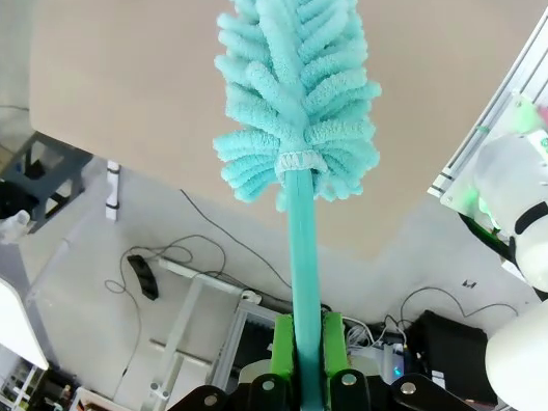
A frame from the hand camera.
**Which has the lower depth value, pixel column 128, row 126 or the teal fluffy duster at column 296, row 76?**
teal fluffy duster at column 296, row 76

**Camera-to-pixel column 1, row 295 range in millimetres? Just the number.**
938

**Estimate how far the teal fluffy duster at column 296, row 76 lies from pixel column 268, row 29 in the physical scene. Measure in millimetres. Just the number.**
21

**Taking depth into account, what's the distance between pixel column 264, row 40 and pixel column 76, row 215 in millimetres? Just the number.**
2110

